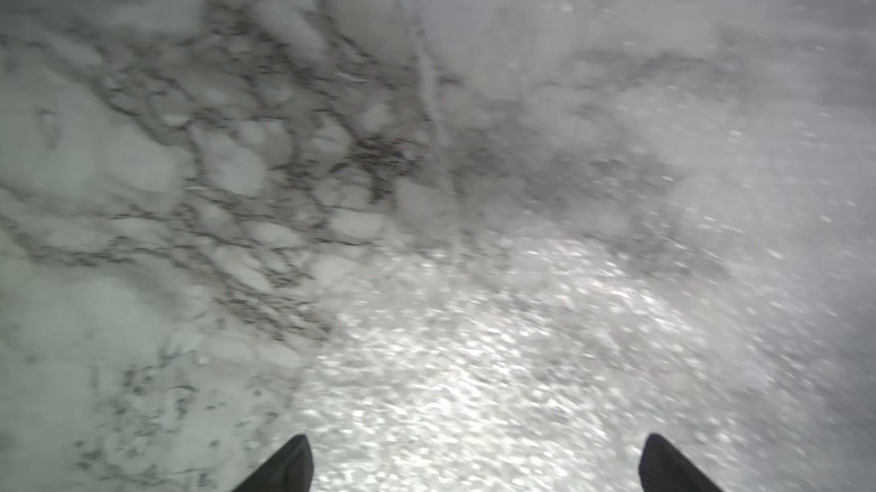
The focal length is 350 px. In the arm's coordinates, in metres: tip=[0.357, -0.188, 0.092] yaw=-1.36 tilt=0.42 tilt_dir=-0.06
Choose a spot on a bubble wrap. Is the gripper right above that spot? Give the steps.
Bubble wrap: at (498, 315)
Where the gripper would land: (447, 351)
Gap right in the picture ≈ 0.026 m
Gap up in the picture ≈ 0.016 m
Picture right, in the arm's axes = (cos(yaw), sin(yaw)) = (cos(-1.36), sin(-1.36)) = (0.209, -0.978)
Picture up, in the arm's axes = (-sin(yaw), cos(yaw)) = (0.978, 0.209)
Move = gap right × picture right + gap up × picture up = 0.026 × (0.209, -0.978) + 0.016 × (0.978, 0.209) = (0.021, -0.022) m
New position = tip + move = (0.357, -0.188) + (0.021, -0.022) = (0.378, -0.210) m
Distance to move = √(0.021² + (-0.022)²) = 0.030 m
Lined up (within 0.02 m)? 0.030 ≥ 0.02, so no
